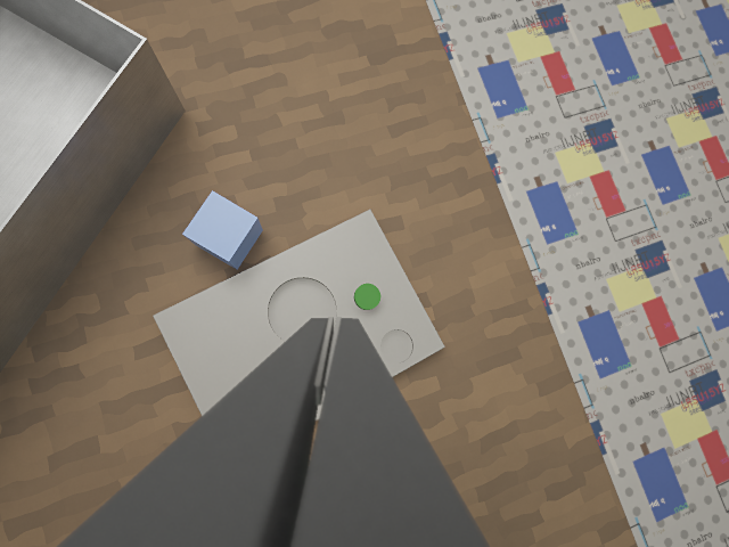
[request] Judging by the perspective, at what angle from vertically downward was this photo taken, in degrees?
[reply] 11 deg.
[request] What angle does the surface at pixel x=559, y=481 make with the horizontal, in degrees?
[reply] 0 deg.
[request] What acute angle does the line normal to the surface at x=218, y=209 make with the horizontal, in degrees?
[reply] 90 deg.
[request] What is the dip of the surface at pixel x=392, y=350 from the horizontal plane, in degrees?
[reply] 0 deg.
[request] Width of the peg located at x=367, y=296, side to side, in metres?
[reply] 0.019 m.
